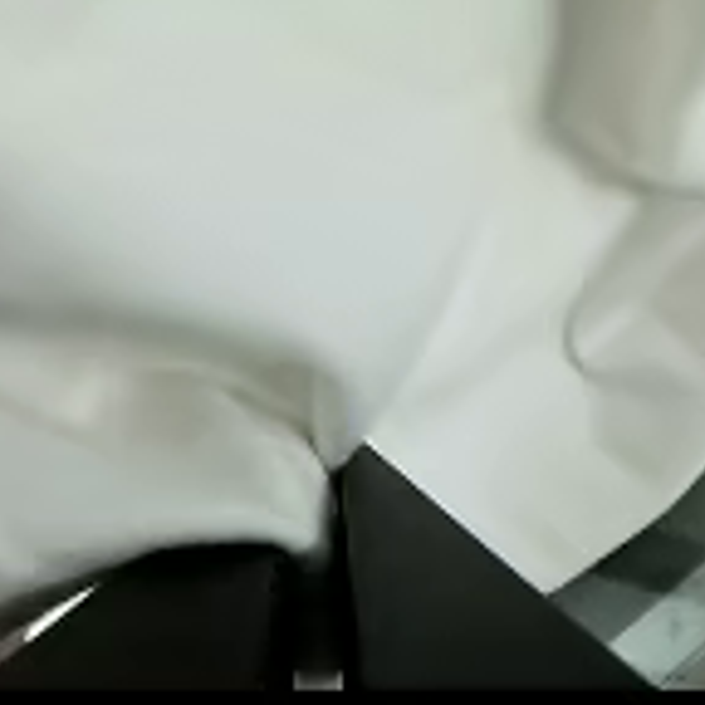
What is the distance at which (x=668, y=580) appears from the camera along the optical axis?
15.79 inches

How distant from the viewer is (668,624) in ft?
1.328

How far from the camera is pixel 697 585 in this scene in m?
0.411

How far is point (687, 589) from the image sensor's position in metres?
0.409
